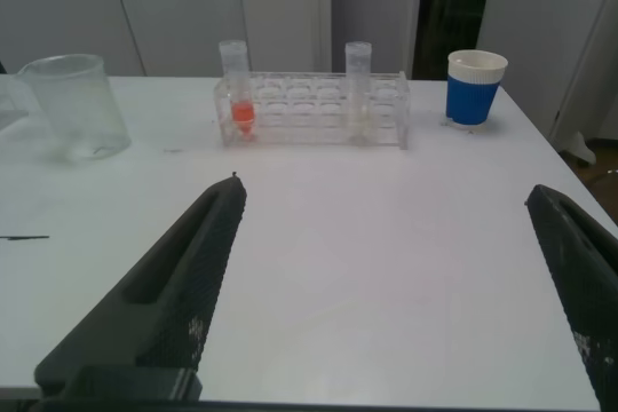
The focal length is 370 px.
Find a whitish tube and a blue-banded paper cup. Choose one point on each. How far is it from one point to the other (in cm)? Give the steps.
Whitish tube: pixel (358, 93), depth ≈ 45.9 cm
Blue-banded paper cup: pixel (475, 87), depth ≈ 48.3 cm
Offset across the image ≈ 15.3 cm
Depth offset = 48.3 - 45.9 = 2.4 cm
Straight-line distance = √(offset across the image² + depth offset²) = √(15.3² + 2.4²) = 15.5 cm
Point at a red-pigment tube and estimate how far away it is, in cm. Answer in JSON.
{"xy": [236, 97], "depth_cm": 46.6}
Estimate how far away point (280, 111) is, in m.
0.487
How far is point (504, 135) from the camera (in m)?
0.517
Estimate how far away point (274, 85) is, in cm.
49.3
